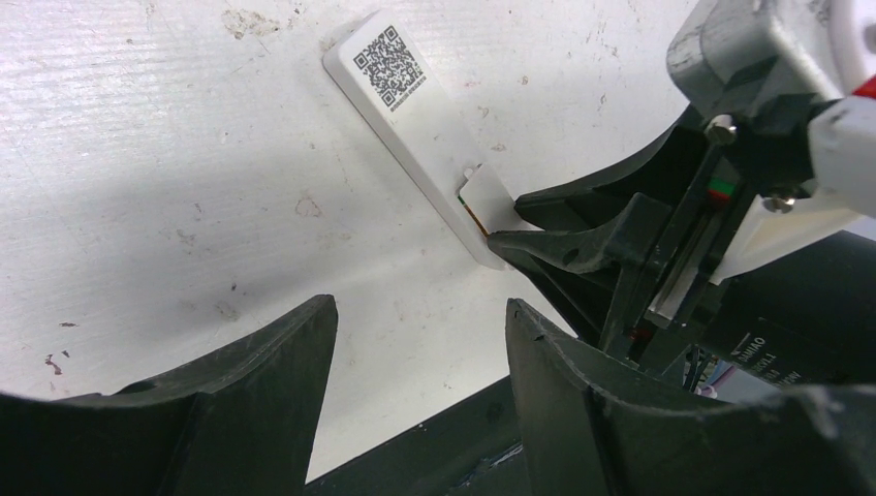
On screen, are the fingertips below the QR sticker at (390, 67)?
Yes.
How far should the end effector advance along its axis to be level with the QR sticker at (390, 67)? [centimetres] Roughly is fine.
Looks like 11cm.
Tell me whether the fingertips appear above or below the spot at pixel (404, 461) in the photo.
The fingertips appear above the spot at pixel (404, 461) in the photo.
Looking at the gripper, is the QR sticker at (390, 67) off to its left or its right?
Looks like left.
